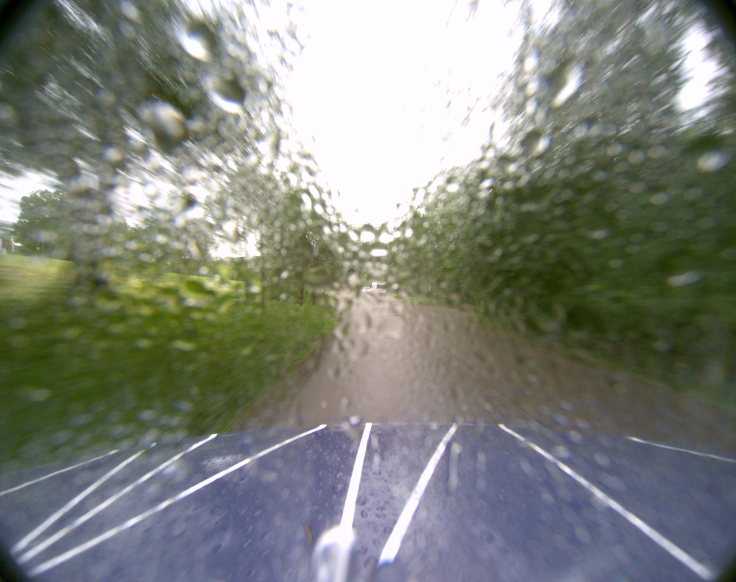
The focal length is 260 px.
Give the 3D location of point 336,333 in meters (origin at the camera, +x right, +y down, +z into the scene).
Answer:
(-1.39, 1.66, 10.80)

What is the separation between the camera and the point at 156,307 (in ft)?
29.4

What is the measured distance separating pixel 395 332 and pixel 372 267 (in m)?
65.3

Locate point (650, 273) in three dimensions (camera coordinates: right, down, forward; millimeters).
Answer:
(4028, -289, 3711)

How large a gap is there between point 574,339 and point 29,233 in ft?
35.5

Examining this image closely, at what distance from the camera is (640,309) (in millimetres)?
3825

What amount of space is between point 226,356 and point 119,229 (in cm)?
338

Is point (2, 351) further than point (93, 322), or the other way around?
point (93, 322)

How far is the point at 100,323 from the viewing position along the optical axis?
18.9ft

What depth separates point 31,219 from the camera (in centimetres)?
444

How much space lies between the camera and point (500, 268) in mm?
7453

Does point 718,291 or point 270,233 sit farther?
point 270,233

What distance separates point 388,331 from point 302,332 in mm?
3296

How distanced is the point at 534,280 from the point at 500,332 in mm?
2969

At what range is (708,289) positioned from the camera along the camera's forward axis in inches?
139

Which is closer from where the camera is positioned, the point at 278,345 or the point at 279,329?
the point at 278,345

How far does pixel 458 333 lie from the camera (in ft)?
31.4

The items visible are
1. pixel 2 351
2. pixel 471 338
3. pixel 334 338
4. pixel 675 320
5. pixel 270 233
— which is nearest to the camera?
pixel 675 320

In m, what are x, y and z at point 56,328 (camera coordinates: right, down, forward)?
(-6.68, 0.73, 5.51)

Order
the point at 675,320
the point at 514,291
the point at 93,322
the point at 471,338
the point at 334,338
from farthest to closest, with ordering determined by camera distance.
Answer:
1. the point at 334,338
2. the point at 471,338
3. the point at 514,291
4. the point at 93,322
5. the point at 675,320

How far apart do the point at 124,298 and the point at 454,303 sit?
22060 millimetres

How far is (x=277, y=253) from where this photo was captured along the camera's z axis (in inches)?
667

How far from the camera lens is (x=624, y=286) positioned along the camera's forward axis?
3882 mm
